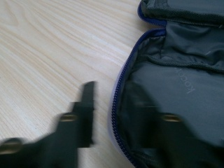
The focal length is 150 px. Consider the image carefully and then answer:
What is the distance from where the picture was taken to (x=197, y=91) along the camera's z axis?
0.134 m

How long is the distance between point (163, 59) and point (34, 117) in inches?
5.55

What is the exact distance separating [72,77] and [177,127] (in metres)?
0.121

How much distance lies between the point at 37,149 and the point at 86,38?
0.152 meters

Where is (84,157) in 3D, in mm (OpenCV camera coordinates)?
(-24, 62, 127)

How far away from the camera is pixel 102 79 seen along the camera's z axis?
0.159 metres

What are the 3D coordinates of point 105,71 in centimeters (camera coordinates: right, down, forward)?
(-0.8, -1.4, 16.3)

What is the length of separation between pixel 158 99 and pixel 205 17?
0.349 feet

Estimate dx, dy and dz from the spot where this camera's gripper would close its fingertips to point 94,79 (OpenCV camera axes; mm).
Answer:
(-16, -11, 47)

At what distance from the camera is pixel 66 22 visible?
0.651ft

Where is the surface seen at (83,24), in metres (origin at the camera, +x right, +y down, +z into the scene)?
(-0.037, -0.077, 0.194)

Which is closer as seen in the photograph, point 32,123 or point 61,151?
point 61,151

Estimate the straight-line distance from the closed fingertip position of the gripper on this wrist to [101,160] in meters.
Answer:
0.059

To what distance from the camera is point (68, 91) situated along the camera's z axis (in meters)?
0.154

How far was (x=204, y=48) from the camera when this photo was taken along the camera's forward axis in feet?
0.533

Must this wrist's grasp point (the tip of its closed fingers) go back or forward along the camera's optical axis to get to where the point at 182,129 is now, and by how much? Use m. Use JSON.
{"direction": "back", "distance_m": 0.048}

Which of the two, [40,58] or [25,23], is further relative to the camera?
[25,23]

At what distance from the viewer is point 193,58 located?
0.159 meters

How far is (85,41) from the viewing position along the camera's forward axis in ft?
0.598

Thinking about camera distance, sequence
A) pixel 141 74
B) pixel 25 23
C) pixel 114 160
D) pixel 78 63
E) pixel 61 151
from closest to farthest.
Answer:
pixel 61 151, pixel 114 160, pixel 141 74, pixel 78 63, pixel 25 23

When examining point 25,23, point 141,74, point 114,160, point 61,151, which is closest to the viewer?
point 61,151

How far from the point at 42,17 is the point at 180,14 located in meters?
0.175

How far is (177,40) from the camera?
165mm

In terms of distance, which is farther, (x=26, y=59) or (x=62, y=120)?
(x=26, y=59)

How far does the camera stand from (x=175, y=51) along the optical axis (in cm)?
16.6

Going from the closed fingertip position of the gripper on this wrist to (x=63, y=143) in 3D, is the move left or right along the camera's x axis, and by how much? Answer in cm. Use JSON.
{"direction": "left", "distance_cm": 1.6}
